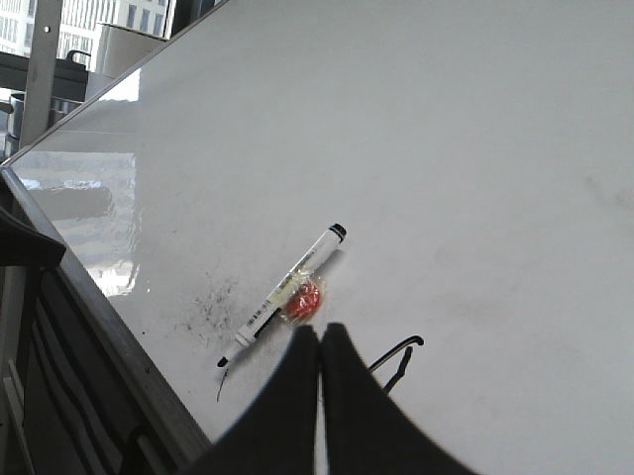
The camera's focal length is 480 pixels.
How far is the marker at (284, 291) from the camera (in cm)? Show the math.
Physical span ≈ 14.0 cm
Edges: (218, 366), (342, 226)
Apparent span = √((342 - 218)² + (366 - 226)²) = 187 px
Distance from the camera = focal length · physical span / apparent span = 480 · 14.0 / 187 = 35.9 cm
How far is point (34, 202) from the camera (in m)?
0.694
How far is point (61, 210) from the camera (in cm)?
65.0
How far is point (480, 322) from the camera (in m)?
0.310
